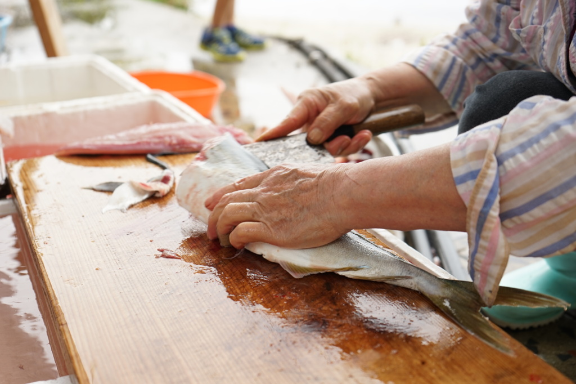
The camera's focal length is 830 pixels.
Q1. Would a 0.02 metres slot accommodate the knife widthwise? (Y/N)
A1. N

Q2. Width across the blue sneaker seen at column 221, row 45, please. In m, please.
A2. 0.11 metres or so.

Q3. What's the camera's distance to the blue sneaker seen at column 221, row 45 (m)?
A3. It's roughly 3.05 metres from the lens.

